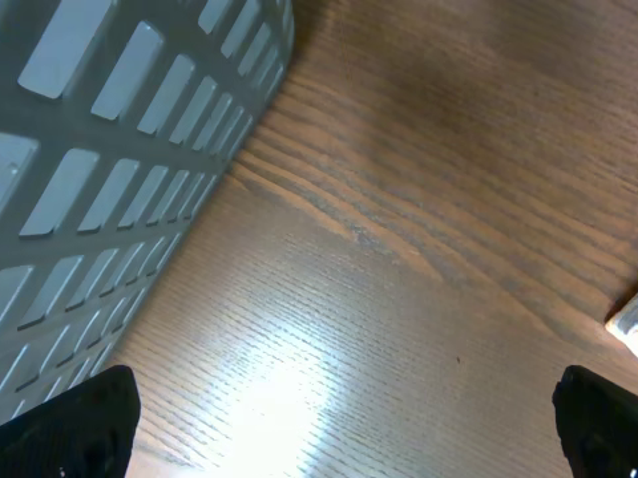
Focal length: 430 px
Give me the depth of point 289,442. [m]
0.282 m

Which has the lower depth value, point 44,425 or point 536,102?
point 44,425

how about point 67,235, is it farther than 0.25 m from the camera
no

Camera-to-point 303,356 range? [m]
0.279 m

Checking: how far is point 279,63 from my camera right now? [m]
0.249 m

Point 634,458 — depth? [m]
0.064 m

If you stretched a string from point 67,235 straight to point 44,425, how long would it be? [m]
0.091 m

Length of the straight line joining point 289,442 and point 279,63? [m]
0.237 m

